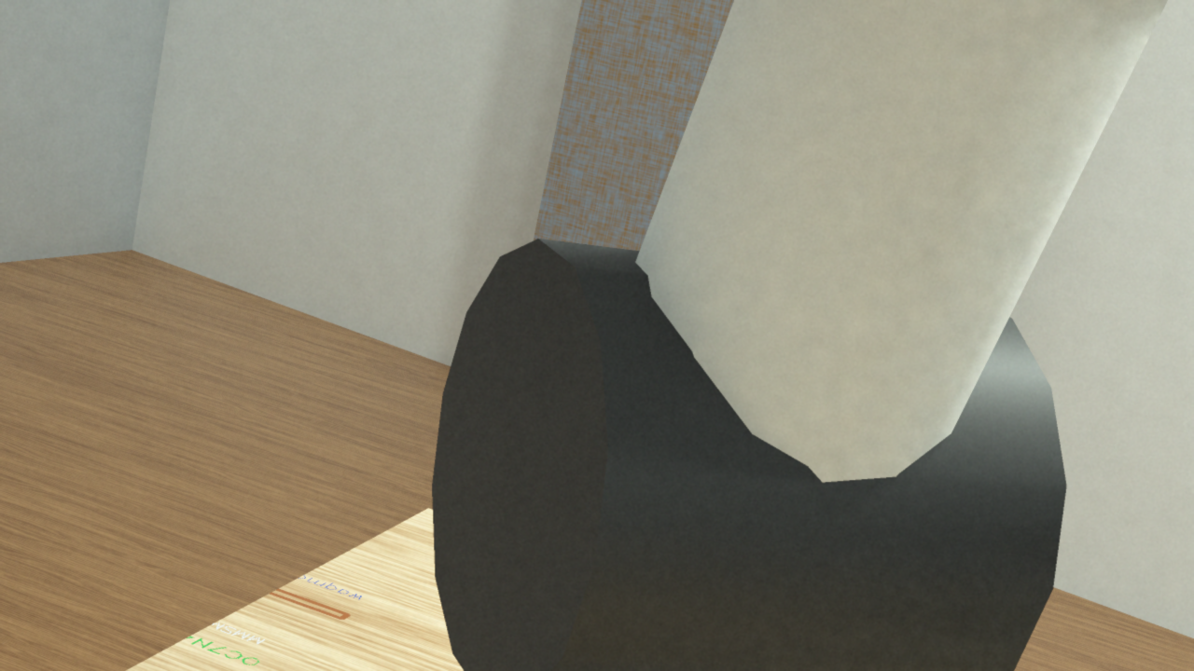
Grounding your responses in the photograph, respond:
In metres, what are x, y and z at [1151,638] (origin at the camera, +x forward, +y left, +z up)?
(3.463, -0.985, -0.540)

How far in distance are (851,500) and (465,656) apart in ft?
0.315

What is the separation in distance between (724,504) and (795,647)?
0.039 m

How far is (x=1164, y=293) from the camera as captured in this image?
3473 mm

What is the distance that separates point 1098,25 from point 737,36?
0.225ft

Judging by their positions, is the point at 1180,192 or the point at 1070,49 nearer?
the point at 1070,49

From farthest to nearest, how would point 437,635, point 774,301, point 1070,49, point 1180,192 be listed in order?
1. point 1180,192
2. point 437,635
3. point 774,301
4. point 1070,49

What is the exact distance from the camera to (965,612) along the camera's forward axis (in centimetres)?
41.0

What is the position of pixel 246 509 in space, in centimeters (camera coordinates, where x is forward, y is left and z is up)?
(316.7, 56.9, -28.3)

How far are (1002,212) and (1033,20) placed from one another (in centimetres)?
4.0

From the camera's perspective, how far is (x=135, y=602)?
2729mm

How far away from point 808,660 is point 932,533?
3.7cm

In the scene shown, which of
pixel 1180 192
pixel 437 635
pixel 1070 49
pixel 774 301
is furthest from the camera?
pixel 1180 192

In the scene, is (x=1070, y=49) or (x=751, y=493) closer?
(x=1070, y=49)

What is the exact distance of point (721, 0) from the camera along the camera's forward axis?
359.4cm

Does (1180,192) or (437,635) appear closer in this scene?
(437,635)

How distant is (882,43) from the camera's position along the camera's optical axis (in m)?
0.346

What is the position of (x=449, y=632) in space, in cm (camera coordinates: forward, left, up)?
(44.0, 3.3, -6.7)

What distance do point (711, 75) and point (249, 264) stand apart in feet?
13.799

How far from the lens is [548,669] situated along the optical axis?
0.387 m

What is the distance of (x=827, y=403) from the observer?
381 mm

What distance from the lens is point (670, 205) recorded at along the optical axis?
39.5 centimetres

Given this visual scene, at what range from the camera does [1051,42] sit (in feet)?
1.124
